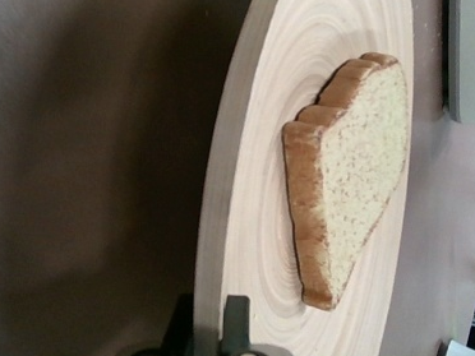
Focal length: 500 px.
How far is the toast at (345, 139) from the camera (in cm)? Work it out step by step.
True size ≈ 11.4 cm
Edges: (342, 64), (352, 269)
Size in pixels = √((352 − 342)² + (269 − 64)²) = 205 px
Depth = focal length × true size / size in pixels = 500 × 11.4 / 205 = 27.8 cm
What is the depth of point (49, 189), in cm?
15.6
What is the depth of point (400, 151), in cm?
32.6
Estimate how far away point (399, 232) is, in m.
0.382
